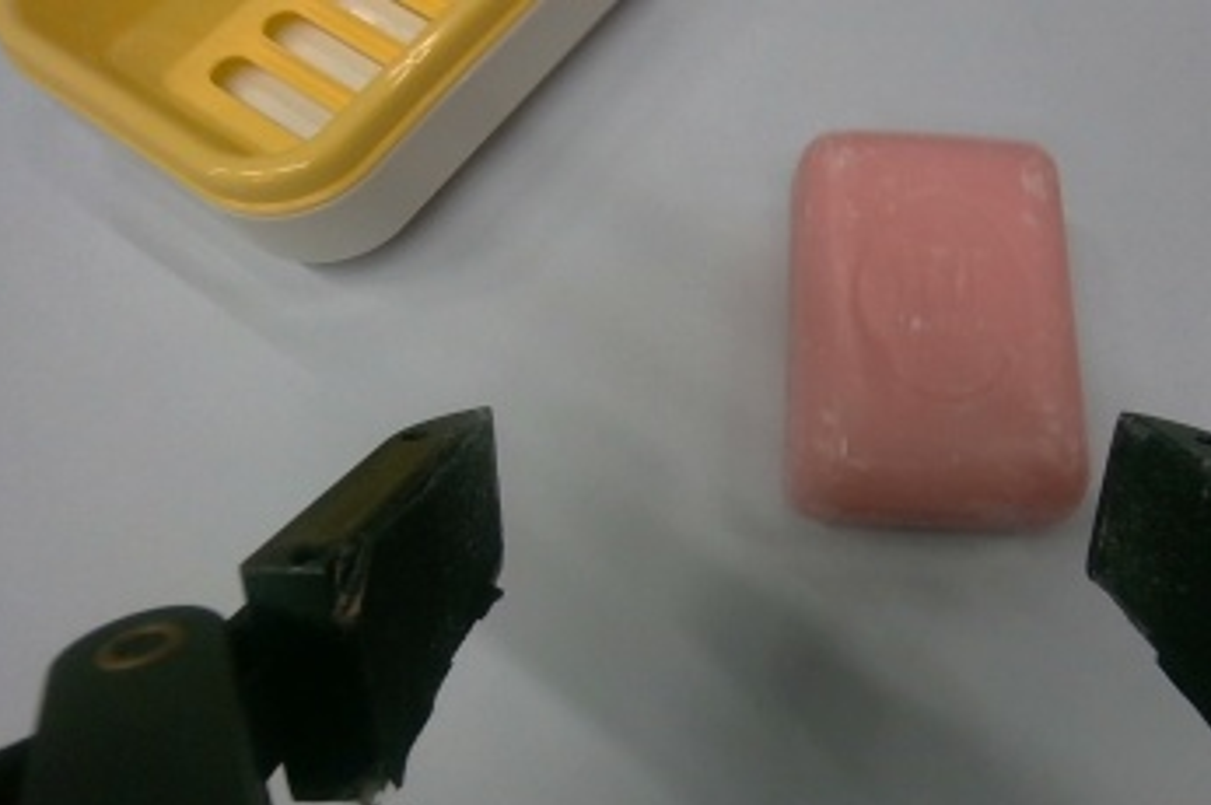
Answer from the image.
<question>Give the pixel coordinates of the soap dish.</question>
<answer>column 278, row 106</answer>
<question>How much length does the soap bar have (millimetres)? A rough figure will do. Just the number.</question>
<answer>78</answer>
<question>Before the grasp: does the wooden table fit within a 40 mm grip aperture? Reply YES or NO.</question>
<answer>can't see any wooden table</answer>
